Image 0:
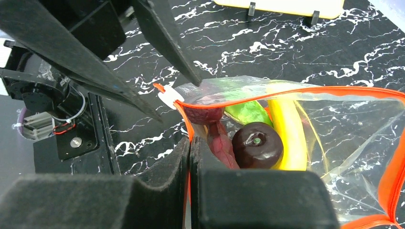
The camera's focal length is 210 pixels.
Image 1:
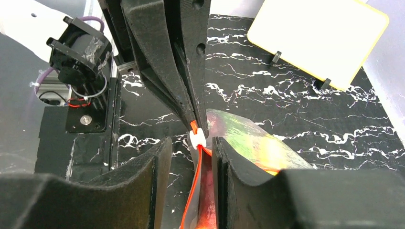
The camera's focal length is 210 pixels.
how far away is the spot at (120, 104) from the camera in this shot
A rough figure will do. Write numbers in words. forty-two centimetres
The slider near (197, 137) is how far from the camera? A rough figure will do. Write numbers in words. seventeen centimetres
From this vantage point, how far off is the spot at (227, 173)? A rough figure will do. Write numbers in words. nine centimetres
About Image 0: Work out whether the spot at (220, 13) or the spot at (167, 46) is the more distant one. the spot at (220, 13)
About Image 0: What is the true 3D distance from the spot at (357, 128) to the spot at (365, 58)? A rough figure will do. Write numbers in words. eighteen centimetres
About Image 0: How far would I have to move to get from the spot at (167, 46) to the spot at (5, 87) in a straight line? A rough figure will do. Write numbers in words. twenty-six centimetres
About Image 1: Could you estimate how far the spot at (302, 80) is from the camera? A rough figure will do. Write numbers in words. fifty-six centimetres
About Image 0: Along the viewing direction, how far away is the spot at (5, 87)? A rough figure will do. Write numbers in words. twenty-seven centimetres
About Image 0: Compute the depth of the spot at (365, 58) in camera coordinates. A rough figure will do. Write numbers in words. forty-six centimetres
